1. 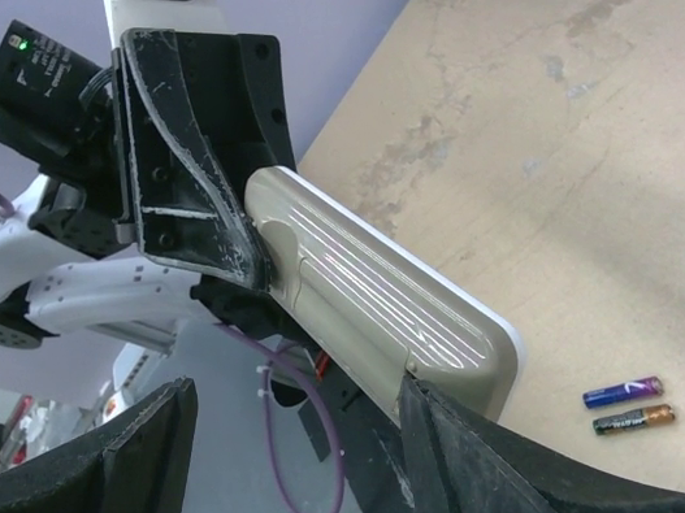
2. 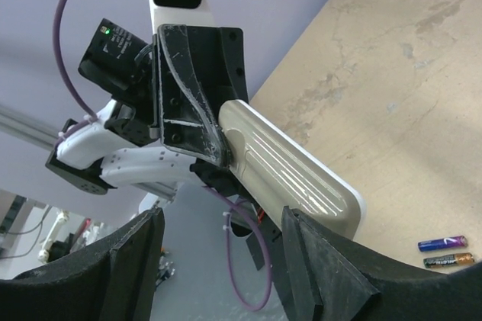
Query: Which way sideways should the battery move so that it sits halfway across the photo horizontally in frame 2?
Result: Left.
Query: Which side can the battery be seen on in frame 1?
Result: Right.
